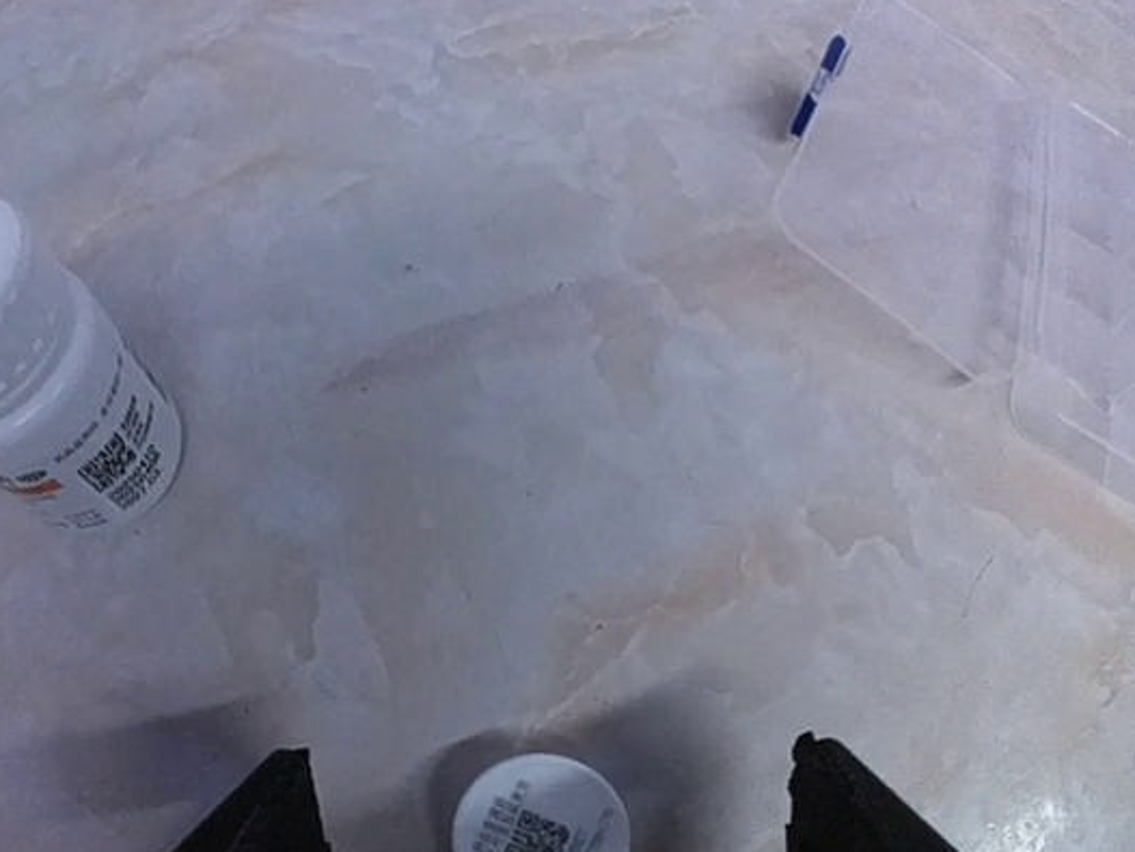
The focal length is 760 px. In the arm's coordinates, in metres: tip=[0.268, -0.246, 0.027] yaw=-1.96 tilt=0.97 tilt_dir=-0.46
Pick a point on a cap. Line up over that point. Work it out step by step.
Cap: at (540, 835)
Spot straight below the gripper: (551, 787)
Offset right in the picture ≈ -0.001 m
Offset up in the picture ≈ -0.007 m
Picture right, in the arm's axes = (cos(yaw), sin(yaw)) = (cos(-1.96), sin(-1.96)) = (-0.379, -0.925)
Picture up, in the arm's axes = (-sin(yaw), cos(yaw)) = (0.925, -0.379)
Move = offset right × picture right + offset up × picture up = -0.001 × (-0.379, -0.925) + (-0.007) × (0.925, -0.379) = (-0.006, 0.004) m
Target = tip + move = (0.268, -0.246) + (-0.006, 0.004) = (0.262, -0.242) m
Distance to move = √((-0.006)² + 0.004²) = 0.007 m
Already lined up (within 0.02 m)? 0.007 < 0.02, so yes
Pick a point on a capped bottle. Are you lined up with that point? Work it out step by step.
Capped bottle: at (16, 387)
Spot straight below the gripper: (551, 787)
Offset right in the picture ≈ -0.073 m
Offset up in the picture ≈ 0.043 m
Picture right, in the arm's axes = (cos(yaw), sin(yaw)) = (cos(-1.96), sin(-1.96)) = (-0.379, -0.925)
Picture up, in the arm's axes = (-sin(yaw), cos(yaw)) = (0.925, -0.379)
Move = offset right × picture right + offset up × picture up = -0.073 × (-0.379, -0.925) + 0.043 × (0.925, -0.379) = (0.067, 0.051) m
Target = tip + move = (0.268, -0.246) + (0.067, 0.051) = (0.335, -0.195) m
Distance to move = √(0.067² + 0.051²) = 0.084 m
Lined up (within 0.02 m)? 0.084 ≥ 0.02, so no
